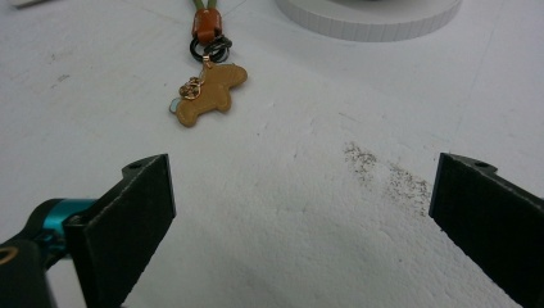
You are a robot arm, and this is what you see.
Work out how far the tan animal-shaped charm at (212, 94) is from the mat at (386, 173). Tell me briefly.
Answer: Around 117 millimeters, point to point.
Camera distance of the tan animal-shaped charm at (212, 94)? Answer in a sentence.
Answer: The depth is 182 millimeters.
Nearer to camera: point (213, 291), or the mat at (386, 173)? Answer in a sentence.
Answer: I'd say point (213, 291).
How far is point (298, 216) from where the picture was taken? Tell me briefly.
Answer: 140 millimeters.
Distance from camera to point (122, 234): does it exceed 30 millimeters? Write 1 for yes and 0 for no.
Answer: 1
